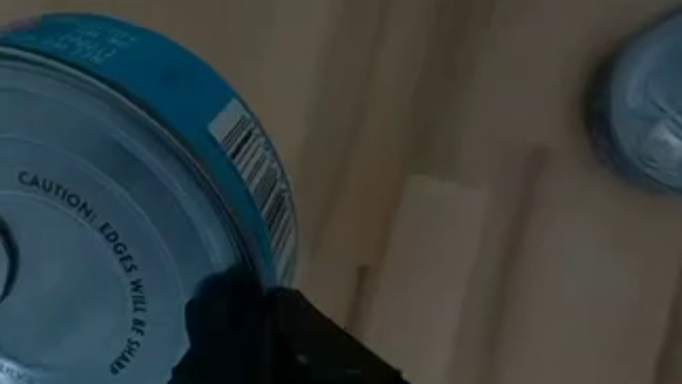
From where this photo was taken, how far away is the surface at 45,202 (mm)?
About 106mm
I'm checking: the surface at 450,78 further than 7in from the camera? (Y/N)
Y
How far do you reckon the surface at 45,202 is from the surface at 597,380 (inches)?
About 12.4in
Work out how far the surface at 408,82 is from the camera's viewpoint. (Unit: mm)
About 355mm
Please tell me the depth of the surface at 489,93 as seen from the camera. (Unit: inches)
About 13.9in
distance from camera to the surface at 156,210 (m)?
About 0.105m
